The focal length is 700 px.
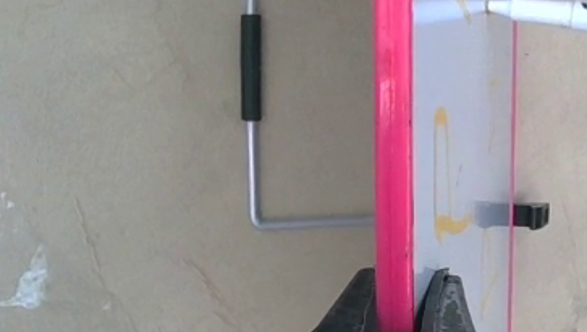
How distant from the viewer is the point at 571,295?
43.0 cm

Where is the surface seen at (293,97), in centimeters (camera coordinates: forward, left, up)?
(37.1, -0.2, 3.5)

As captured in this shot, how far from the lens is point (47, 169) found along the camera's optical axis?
348 millimetres

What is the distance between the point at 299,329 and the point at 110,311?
0.095 meters

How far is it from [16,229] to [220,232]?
0.090 m

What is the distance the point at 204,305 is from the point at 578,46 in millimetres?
268

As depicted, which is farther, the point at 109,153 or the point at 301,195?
the point at 301,195

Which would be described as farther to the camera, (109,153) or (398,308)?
(109,153)

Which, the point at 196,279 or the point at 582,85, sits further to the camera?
the point at 582,85

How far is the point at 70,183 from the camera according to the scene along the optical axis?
1.153 feet

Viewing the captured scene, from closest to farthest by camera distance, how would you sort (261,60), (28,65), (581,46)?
(28,65), (261,60), (581,46)

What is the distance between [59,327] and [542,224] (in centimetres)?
26.5

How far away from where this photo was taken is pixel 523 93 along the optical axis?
0.406 metres

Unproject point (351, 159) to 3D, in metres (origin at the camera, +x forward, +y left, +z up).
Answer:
(0.383, -0.033, 0.004)

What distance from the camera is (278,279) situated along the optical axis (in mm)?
380

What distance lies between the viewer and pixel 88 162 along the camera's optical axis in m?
0.352

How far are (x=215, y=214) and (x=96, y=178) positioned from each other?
5.8cm

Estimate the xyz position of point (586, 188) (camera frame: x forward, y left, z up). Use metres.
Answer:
(0.424, -0.189, -0.015)

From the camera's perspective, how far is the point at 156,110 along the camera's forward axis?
35.6 centimetres

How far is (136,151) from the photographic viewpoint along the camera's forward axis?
1.169 feet

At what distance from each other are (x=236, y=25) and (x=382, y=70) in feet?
0.860

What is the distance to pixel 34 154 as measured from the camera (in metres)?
0.346

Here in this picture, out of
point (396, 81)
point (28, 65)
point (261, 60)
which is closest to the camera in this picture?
point (396, 81)
